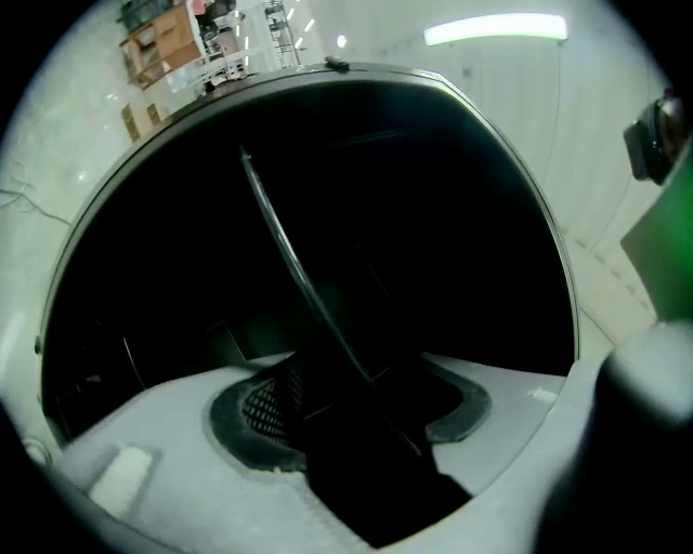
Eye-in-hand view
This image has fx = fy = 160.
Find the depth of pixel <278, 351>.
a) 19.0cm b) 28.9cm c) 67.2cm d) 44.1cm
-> b) 28.9cm
